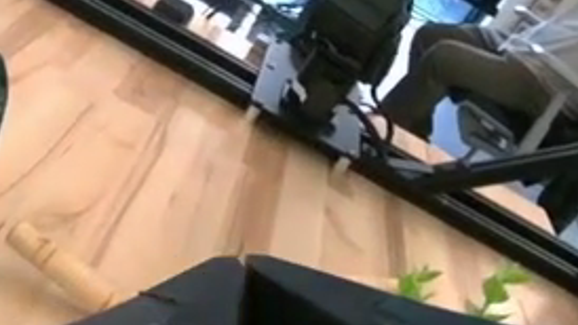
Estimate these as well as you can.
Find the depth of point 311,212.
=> The distance between the lens and point 311,212 is 0.625 metres.
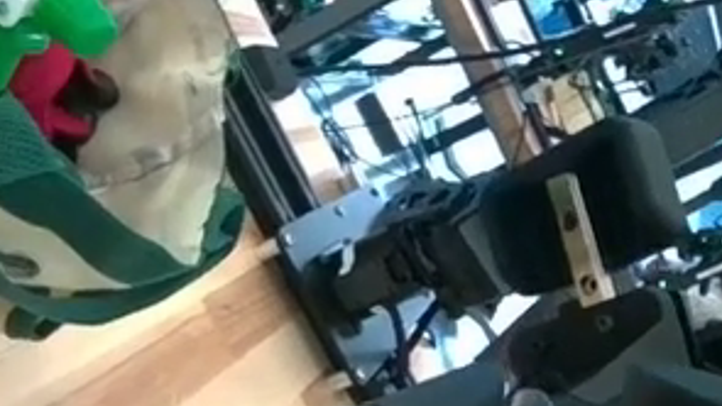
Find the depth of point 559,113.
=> The distance between the lens and point 559,113 is 1.959 metres.
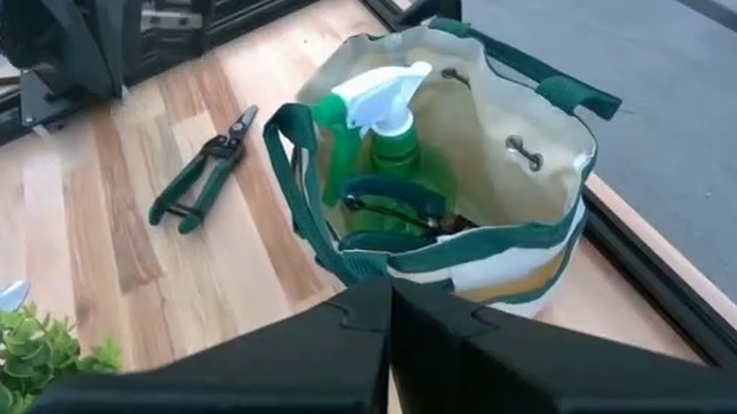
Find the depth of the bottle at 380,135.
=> The distance between the lens and the bottle at 380,135 is 0.296 metres.
